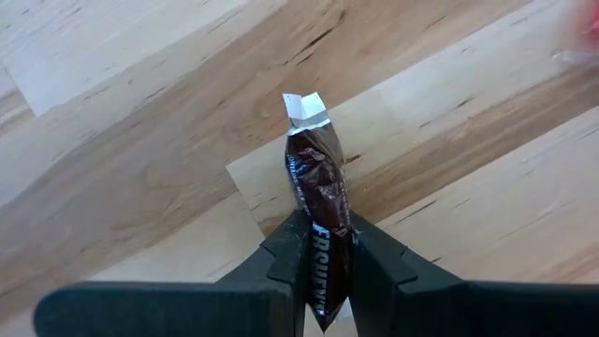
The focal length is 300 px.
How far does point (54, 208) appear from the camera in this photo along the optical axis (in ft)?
0.337

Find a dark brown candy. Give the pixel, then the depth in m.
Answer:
(316, 178), 0.084 m

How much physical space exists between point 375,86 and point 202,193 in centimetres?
6.9

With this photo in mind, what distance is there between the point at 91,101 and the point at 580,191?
17.5 centimetres

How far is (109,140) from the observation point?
0.101 m

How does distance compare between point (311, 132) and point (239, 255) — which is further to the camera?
point (239, 255)

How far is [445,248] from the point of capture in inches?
4.33

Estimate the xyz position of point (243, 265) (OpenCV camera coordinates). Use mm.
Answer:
(-12, 20, 65)

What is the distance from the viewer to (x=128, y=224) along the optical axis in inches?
4.11

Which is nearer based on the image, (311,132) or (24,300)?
(311,132)

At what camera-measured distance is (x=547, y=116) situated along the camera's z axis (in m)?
0.106

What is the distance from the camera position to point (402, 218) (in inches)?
4.25

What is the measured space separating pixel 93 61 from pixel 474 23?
127 millimetres

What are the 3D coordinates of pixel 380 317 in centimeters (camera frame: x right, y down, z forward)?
(1.8, 3.3, 6.7)

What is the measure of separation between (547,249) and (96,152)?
6.50 inches

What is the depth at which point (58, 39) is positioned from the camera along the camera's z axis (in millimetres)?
97

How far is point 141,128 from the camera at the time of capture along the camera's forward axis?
10.1 cm
